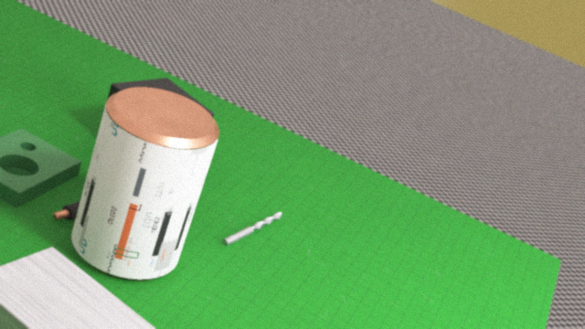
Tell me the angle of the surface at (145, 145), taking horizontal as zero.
89 deg
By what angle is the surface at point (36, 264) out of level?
0 deg
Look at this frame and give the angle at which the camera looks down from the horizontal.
26 deg
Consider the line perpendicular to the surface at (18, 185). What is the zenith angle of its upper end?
0 deg
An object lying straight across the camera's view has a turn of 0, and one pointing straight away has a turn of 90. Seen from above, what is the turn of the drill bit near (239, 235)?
56 deg
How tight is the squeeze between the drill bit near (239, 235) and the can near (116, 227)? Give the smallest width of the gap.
1.7 inches
